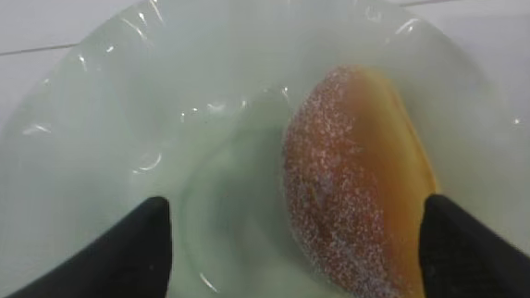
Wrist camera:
The gripper needs to line up with the bread located at (357,183); what side-to-side move does that take? Tell me briefly.

Best guess: 0.9 inches right.

How far must the end effector move forward until its tips are level with the bread located at (357,183)? Tell me briefly.

1.9 inches or so.

Can you confirm the plate located at (104,142) lies to the right of the end effector? Write 1 for yes and 0 for no.

0

how far till the fingertips are even with the plate located at (104,142)
Tell me briefly.

3.4 inches forward.

